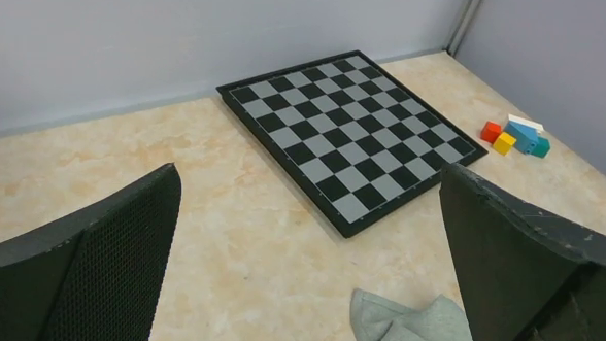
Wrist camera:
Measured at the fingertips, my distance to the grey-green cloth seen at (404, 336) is 36.5 centimetres.
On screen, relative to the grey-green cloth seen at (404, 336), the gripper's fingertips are higher.
